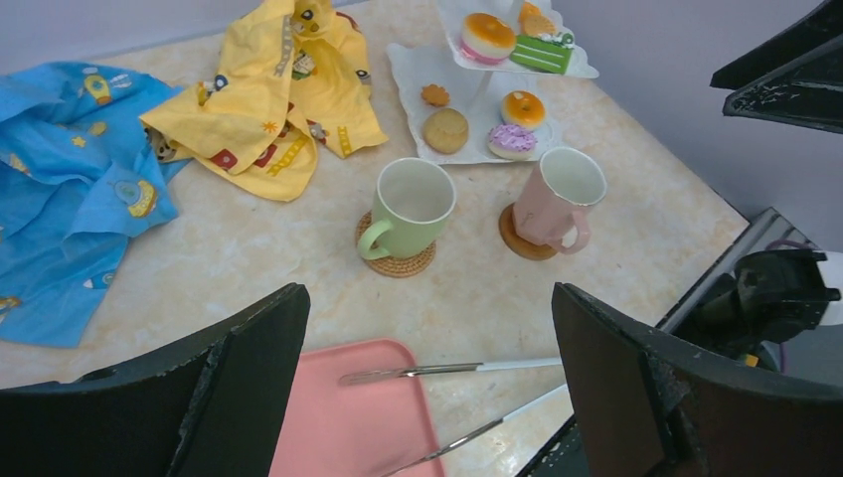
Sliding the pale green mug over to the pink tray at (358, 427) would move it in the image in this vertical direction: down.
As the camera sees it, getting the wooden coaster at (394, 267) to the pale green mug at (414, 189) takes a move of 24 mm right, 89 mm up and 20 mm back.
